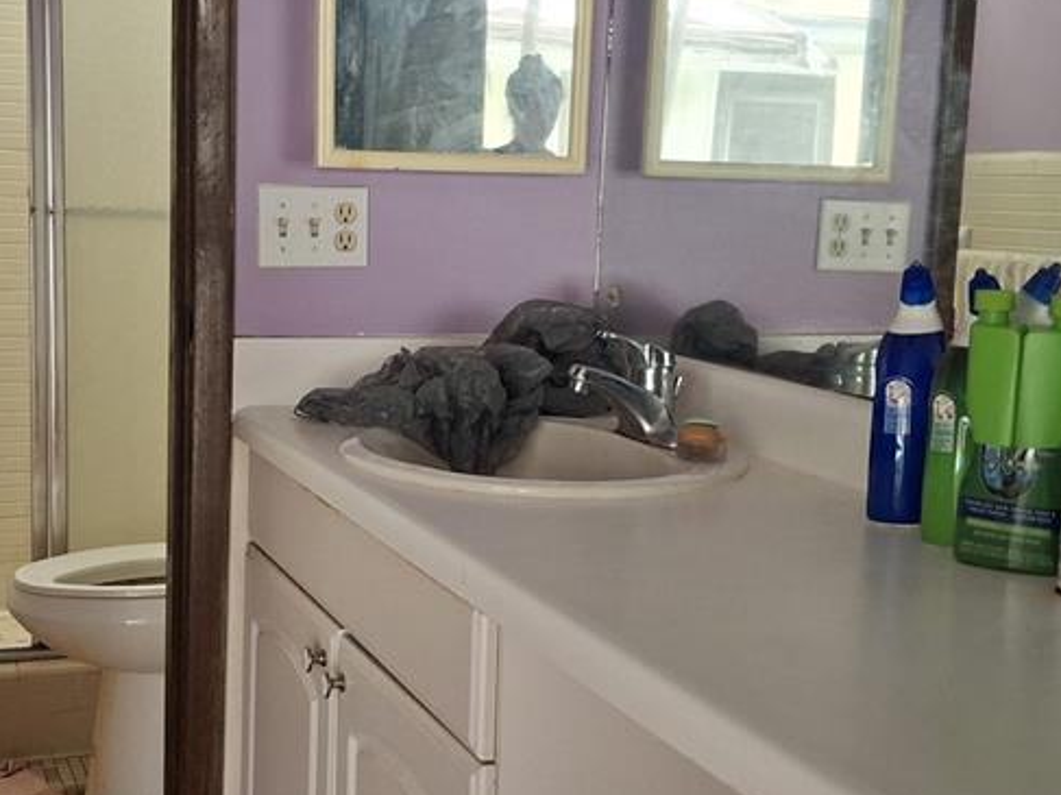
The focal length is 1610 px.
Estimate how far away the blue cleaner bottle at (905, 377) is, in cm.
164.4
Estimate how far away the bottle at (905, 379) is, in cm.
164.4
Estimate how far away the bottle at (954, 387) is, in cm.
154.0
